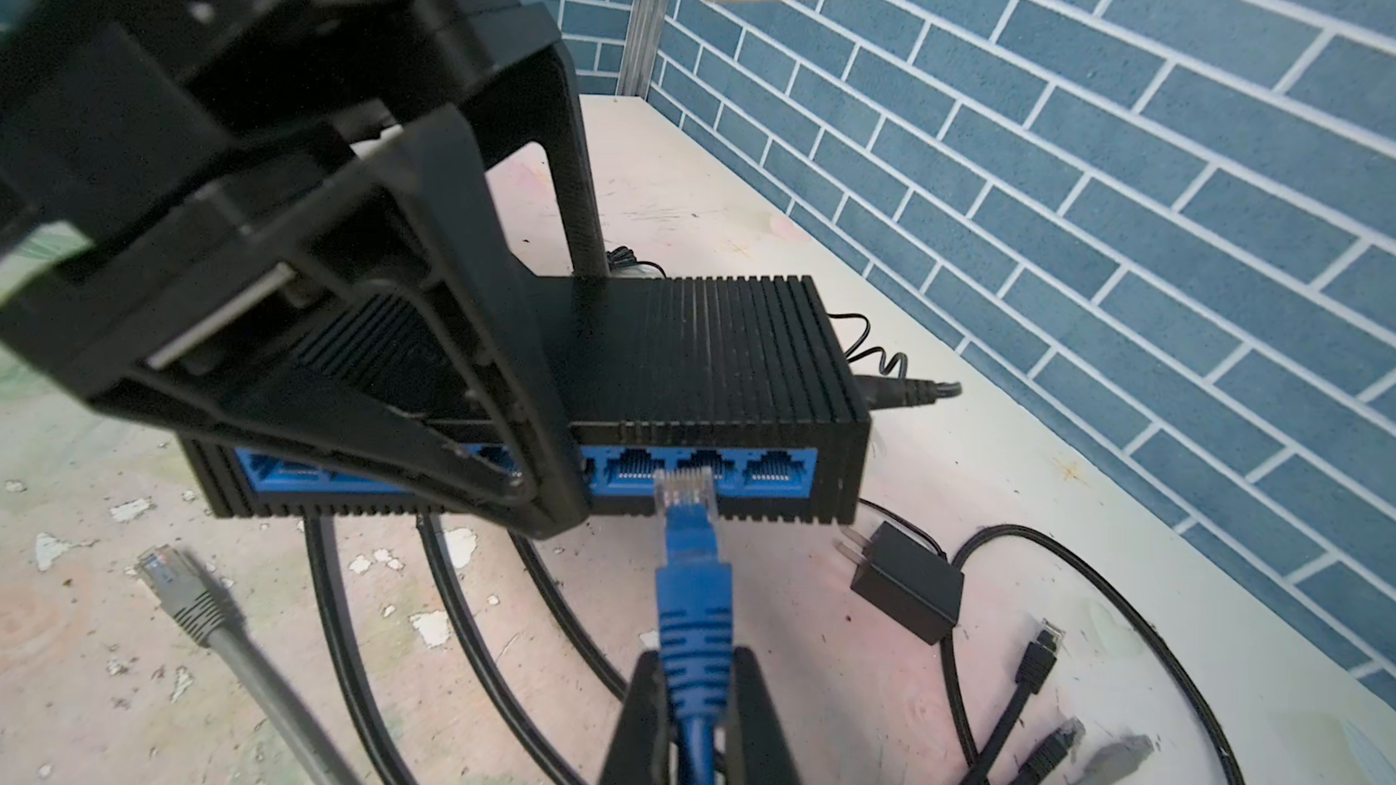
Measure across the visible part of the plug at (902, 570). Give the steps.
Actual size ≈ 4.0 cm
Edges: (877, 607), (921, 545)
Apparent size = √((921 - 877)² + (607 - 545)²) = 76 px
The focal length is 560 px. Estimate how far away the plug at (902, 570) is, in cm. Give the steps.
Depth = focal length · actual size / apparent size = 560 · 4.0 / 76 = 29.5 cm
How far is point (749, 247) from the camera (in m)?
0.56
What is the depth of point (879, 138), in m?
0.58
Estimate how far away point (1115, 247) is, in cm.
45.0
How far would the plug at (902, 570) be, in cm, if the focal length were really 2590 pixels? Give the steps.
Depth = focal length · actual size / apparent size = 2590 · 4.0 / 76 = 136.3 cm
